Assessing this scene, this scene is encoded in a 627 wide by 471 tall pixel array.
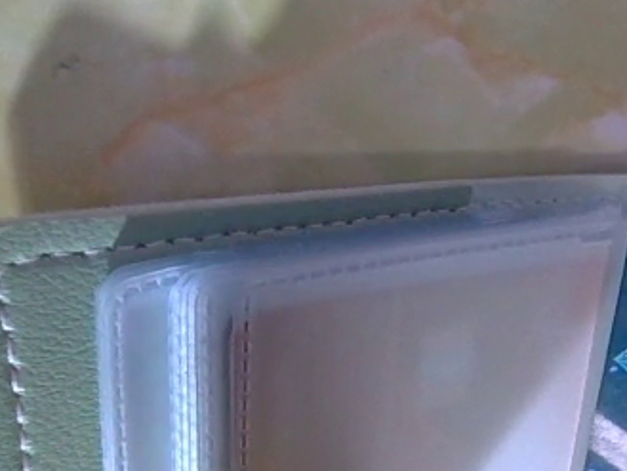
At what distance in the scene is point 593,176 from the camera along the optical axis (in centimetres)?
10.5

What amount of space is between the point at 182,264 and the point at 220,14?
0.03 meters

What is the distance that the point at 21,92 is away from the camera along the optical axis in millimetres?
71

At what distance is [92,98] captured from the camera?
73 millimetres

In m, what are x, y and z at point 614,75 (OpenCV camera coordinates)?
(0.042, -0.022, 0.104)

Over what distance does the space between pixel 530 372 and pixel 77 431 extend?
56 mm

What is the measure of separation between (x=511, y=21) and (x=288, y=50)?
30 millimetres

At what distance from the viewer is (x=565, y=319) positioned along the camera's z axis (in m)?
0.10

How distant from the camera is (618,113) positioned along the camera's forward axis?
10.6 centimetres

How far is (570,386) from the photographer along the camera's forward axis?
0.10 metres

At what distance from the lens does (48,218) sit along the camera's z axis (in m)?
0.07

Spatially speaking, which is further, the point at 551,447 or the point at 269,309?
the point at 551,447

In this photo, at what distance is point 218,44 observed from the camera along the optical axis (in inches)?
3.06

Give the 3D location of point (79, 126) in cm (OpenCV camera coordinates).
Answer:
(-2.2, -1.0, 7.3)

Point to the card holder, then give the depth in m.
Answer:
(37, 435), 0.070 m

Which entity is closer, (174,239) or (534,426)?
(174,239)
